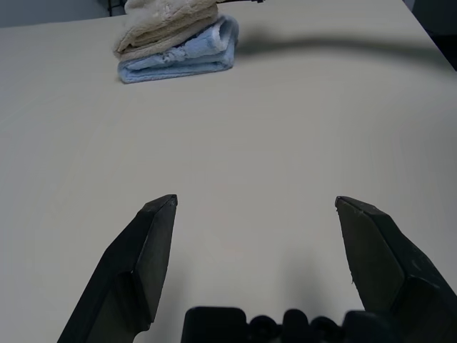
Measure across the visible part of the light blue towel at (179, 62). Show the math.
Actual size ≈ 16.5 cm
Endpoints: (140, 81), (237, 36)
Size in pixels = √((237 - 140)² + (81 - 36)²) = 107 px
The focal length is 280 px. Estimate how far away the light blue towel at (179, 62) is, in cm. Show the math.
Distance from the camera = focal length · actual size / size in pixels = 280 · 16.5 / 107 = 43.2 cm
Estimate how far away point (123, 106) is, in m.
0.38
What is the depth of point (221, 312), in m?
0.06
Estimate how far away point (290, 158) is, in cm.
25.5
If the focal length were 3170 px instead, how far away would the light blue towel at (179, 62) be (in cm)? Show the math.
Distance from the camera = focal length · actual size / size in pixels = 3170 · 16.5 / 107 = 488.8 cm
